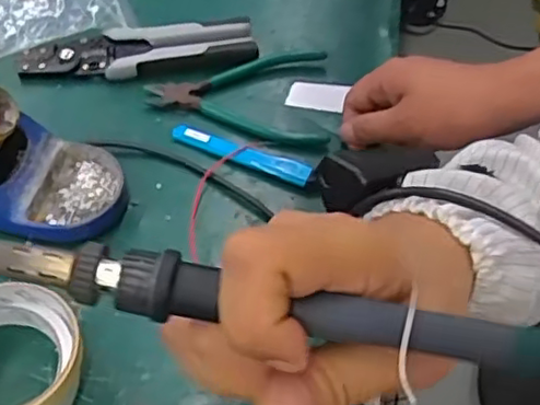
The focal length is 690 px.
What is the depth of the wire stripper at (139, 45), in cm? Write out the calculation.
Endpoints: (18, 66), (253, 38)
Real size ~ 20.2 cm
Size in pixels = sqrt((253 - 18)**2 + (66 - 38)**2) = 237 px
Depth = focal length * real size / size in pixels = 690 * 20.2 / 237 = 58.8 cm
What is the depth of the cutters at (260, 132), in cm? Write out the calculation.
Endpoints: (146, 90), (329, 140)
Real size ~ 15.6 cm
Size in pixels = sqrt((329 - 146)**2 + (140 - 90)**2) = 190 px
Depth = focal length * real size / size in pixels = 690 * 15.6 / 190 = 56.7 cm
